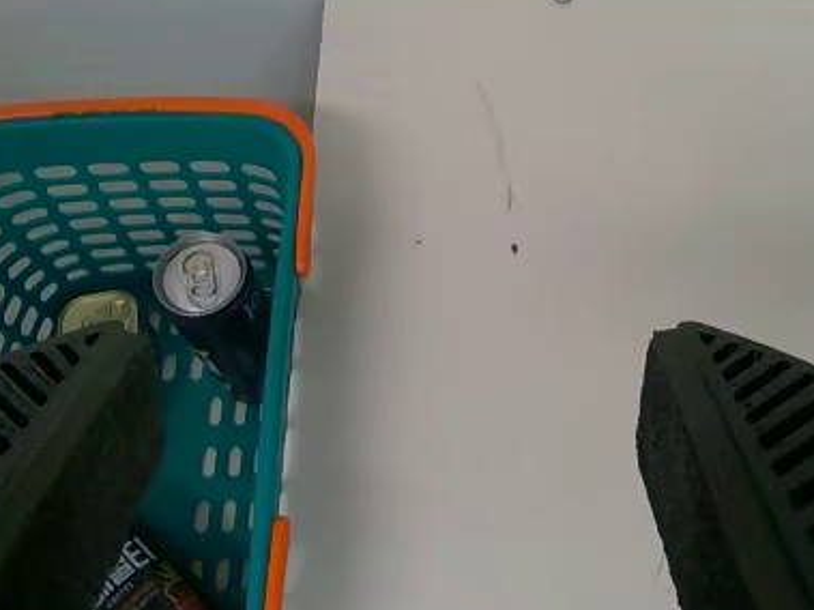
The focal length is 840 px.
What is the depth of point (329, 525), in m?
0.434
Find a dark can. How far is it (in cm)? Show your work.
Pixel: (209, 293)
Opposite edges: (189, 343), (261, 289)
Apparent size = sqrt((261 - 189)^2 + (343 - 289)^2) = 90 px
True size: about 5.4 cm
Distance from the camera = focal length * true size / apparent size = 840 * 5.4 / 90 = 50.4 cm
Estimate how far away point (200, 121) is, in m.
0.508
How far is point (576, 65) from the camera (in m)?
0.567
